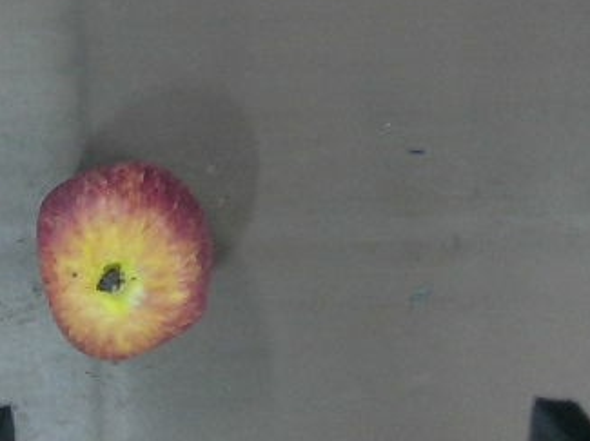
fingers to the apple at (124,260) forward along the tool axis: 123 millimeters
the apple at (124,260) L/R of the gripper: left
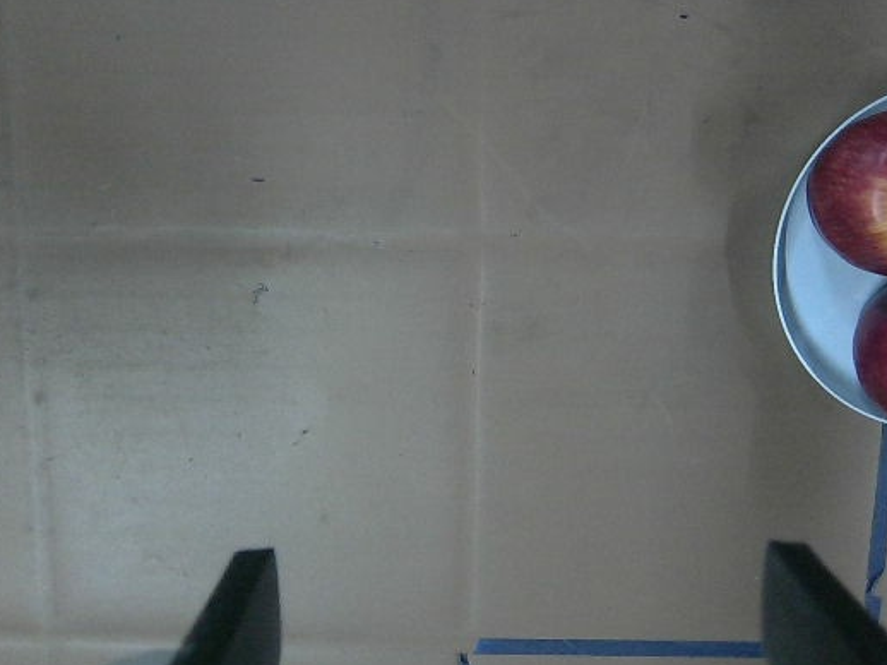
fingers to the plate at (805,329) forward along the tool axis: 266 millimeters
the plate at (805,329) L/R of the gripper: right
